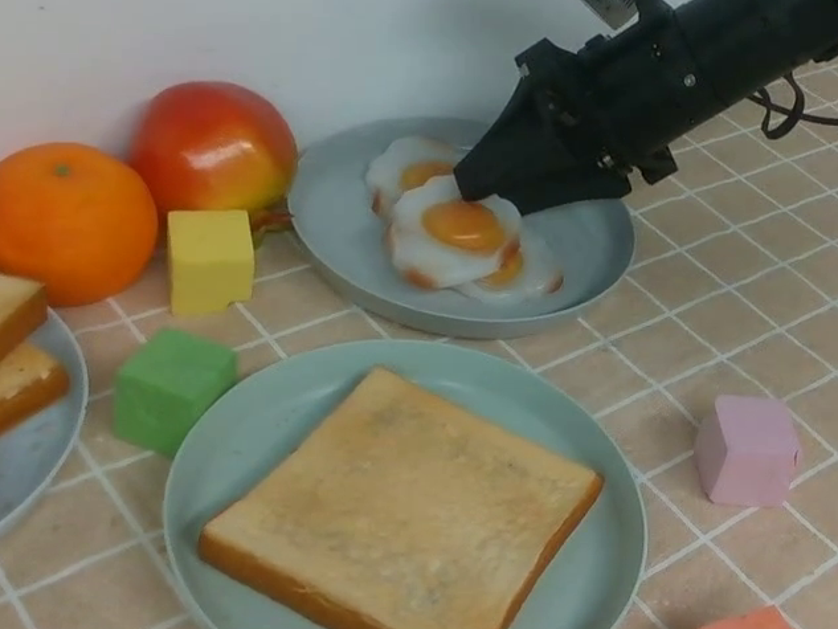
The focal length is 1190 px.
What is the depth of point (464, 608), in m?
0.429
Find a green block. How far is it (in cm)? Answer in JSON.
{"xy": [175, 376], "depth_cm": 48.9}
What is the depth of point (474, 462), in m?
0.478
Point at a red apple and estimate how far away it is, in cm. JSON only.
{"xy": [216, 141], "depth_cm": 57.8}
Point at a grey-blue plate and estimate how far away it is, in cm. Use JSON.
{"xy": [587, 231], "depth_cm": 69.5}
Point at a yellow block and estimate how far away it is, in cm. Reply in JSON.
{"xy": [211, 244], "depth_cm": 56.5}
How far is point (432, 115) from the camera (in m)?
0.733
